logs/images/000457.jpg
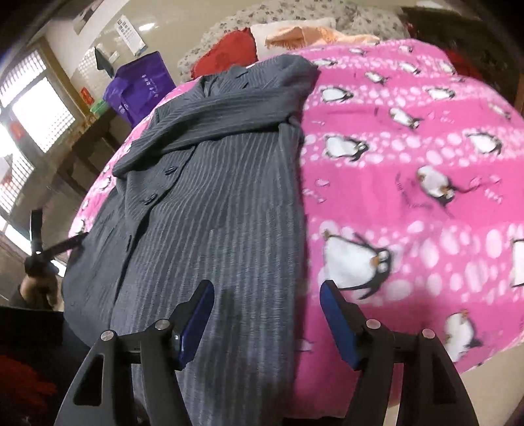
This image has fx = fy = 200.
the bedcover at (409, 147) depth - 0.166 m
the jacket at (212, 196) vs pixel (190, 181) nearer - the jacket at (212, 196)
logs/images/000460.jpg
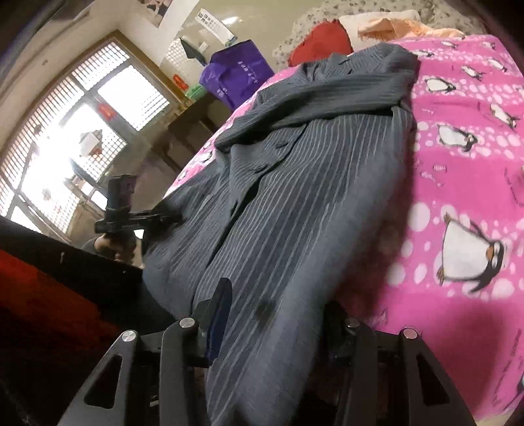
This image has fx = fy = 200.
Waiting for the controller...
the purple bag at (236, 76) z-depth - 0.718 m
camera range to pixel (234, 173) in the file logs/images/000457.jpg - 0.208 m
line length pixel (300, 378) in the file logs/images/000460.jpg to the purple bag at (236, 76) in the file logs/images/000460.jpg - 1.025 m
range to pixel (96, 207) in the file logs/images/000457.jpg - 0.367 m
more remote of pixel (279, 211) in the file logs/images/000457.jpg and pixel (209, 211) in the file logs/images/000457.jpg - pixel (209, 211) in the file logs/images/000457.jpg
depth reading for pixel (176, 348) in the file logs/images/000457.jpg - 0.062 m
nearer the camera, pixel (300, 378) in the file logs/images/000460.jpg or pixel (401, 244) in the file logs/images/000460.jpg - pixel (300, 378) in the file logs/images/000460.jpg
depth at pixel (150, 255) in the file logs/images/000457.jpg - 0.174 m
